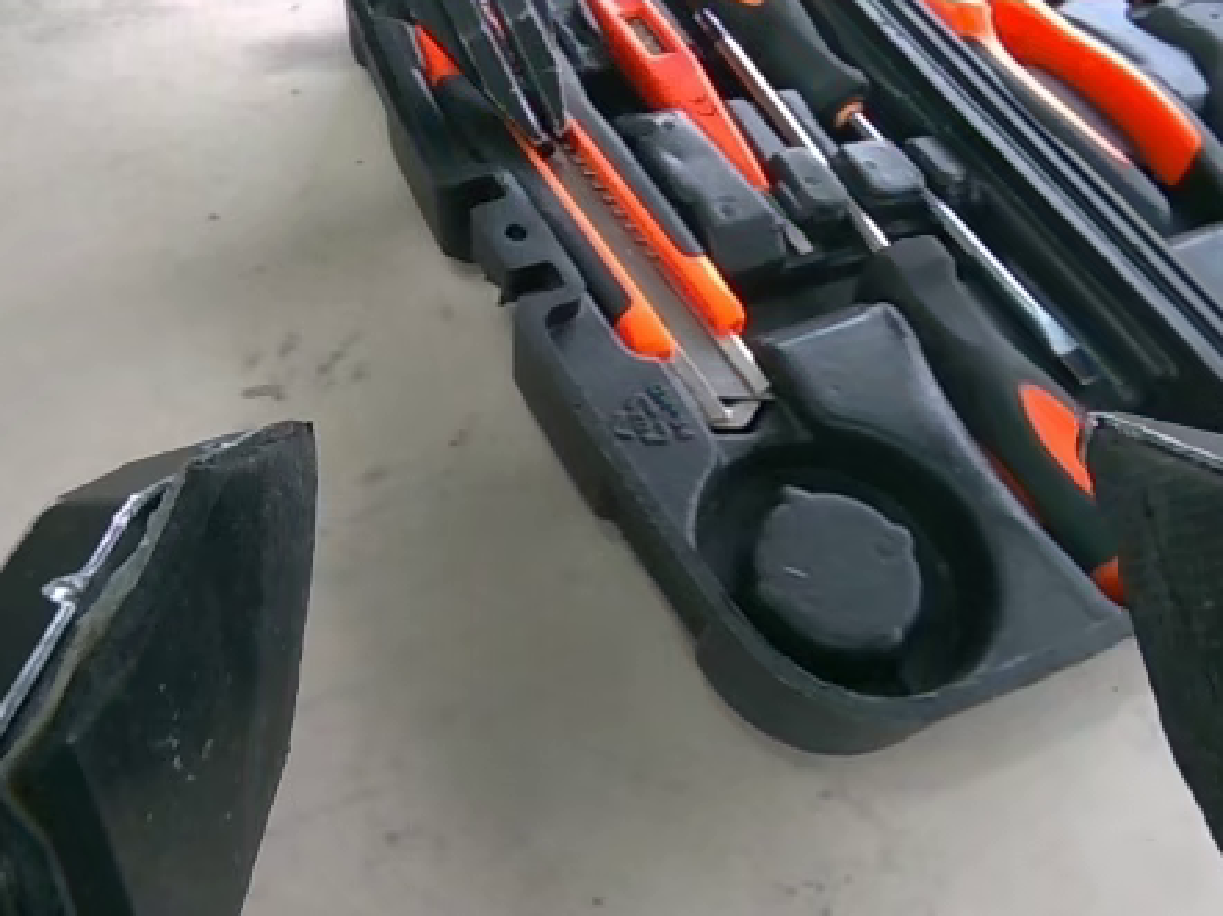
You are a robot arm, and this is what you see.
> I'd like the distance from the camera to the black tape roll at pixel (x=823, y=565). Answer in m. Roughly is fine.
Depth: 0.21 metres.
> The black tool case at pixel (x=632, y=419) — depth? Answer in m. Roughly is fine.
The black tool case at pixel (x=632, y=419) sits about 0.21 metres away.
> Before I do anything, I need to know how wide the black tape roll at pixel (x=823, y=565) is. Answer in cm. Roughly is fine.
Best guess: 3 centimetres.
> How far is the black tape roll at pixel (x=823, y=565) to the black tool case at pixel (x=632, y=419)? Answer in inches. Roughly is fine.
roughly 2 inches
